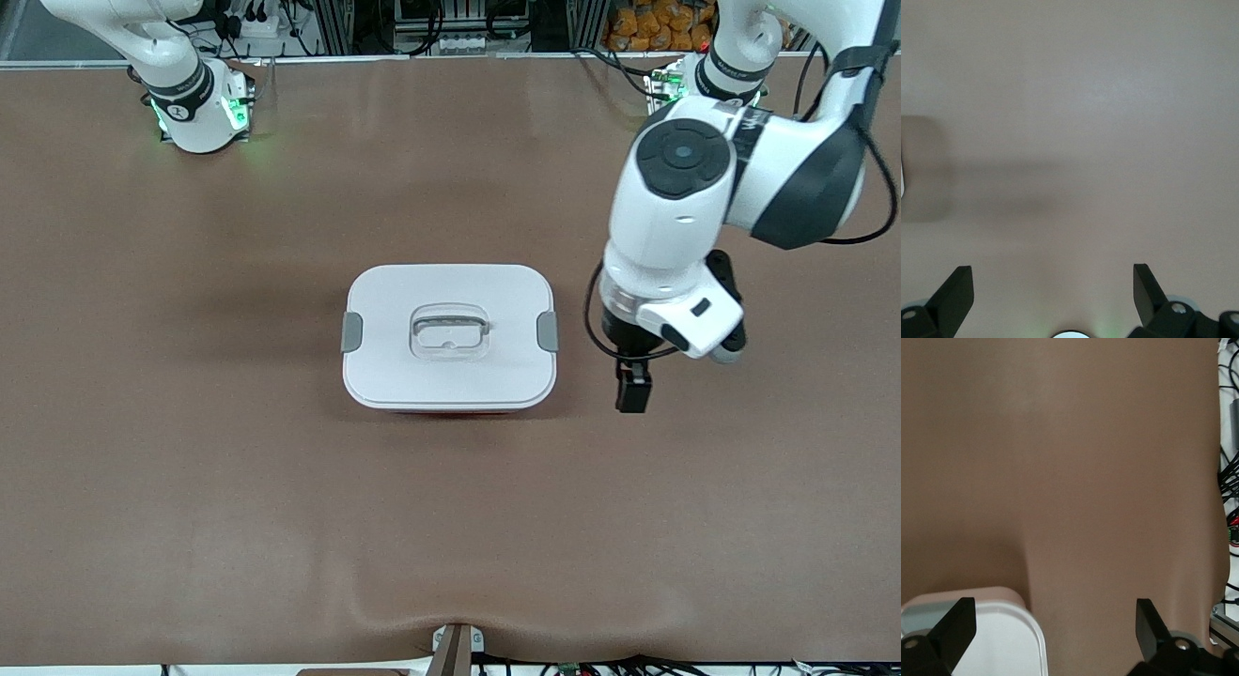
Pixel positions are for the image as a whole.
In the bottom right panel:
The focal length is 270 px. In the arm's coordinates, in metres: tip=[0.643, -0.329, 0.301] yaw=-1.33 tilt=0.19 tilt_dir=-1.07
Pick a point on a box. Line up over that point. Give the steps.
Box: pixel (990, 640)
Going straight down, the gripper lands at: (1034, 540)
Offset right in the picture ≈ -0.057 m
Offset up in the picture ≈ -0.090 m
Picture right, in the arm's axes = (cos(yaw), sin(yaw)) = (cos(-1.33), sin(-1.33)) = (0.238, -0.971)
Picture up, in the arm's axes = (-sin(yaw), cos(yaw)) = (0.971, 0.238)
Move = offset right × picture right + offset up × picture up = -0.057 × (0.238, -0.971) + (-0.090) × (0.971, 0.238) = (-0.101, 0.034) m
Target = tip + move = (0.643, -0.329) + (-0.101, 0.034) = (0.542, -0.295) m
Length of the move = √((-0.101)² + 0.034²) = 0.107 m
Already lined up (within 0.02 m)? 0.107 ≥ 0.02, so no
